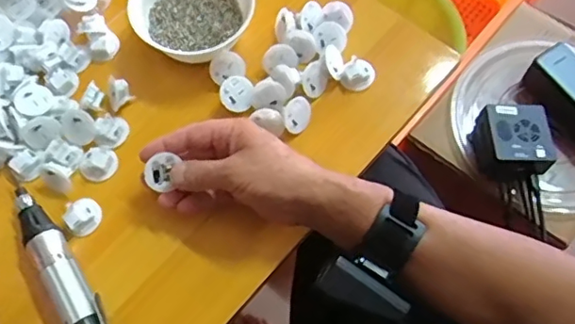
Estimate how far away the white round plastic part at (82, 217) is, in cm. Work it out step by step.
Endpoints: (62, 217), (102, 217)
Real size ≈ 3.5 cm
Apparent size = 102 - 62 = 40 px
Focal length ≈ 570 px
Depth = focal length · real size / apparent size = 570 · 3.5 / 40 = 49.9 cm
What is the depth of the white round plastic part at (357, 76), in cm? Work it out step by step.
Endpoints: (364, 59), (351, 91)
Real size ≈ 3.2 cm
Apparent size = √((364 - 351)² + (91 - 59)²) = 35 px
Depth = focal length · real size / apparent size = 570 · 3.2 / 35 = 52.1 cm
